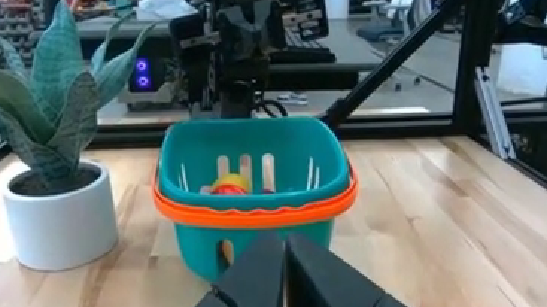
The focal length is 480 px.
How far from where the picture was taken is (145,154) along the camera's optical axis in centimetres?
71.7

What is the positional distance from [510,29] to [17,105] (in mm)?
705

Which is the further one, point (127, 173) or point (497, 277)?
point (127, 173)

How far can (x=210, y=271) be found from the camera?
1.357 ft

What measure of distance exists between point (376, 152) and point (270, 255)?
25.76 inches

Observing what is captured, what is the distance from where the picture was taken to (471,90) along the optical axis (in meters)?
0.783

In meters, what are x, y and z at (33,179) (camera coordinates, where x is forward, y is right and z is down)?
(0.451, -0.233, 0.025)

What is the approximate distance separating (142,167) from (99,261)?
23.2 centimetres

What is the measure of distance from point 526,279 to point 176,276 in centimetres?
31.0

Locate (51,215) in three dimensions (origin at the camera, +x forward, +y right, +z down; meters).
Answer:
(0.416, -0.199, 0.055)

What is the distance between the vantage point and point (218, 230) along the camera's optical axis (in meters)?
0.389

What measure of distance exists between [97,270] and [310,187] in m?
0.231

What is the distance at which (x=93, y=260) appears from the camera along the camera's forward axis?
448 millimetres

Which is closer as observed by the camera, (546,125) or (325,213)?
(325,213)

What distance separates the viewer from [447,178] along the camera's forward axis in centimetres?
63.8

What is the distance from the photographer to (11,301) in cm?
38.5

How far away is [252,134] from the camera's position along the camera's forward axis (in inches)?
21.67

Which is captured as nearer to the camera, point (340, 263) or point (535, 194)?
point (340, 263)

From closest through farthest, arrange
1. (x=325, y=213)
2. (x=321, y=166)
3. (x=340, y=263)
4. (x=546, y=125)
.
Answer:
(x=340, y=263) → (x=325, y=213) → (x=321, y=166) → (x=546, y=125)

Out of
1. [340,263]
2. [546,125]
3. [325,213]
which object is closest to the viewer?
[340,263]

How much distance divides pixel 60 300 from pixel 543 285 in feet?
1.359

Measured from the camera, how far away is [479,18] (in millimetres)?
741

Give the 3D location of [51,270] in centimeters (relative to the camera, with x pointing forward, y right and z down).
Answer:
(43.2, -20.7, 10.9)
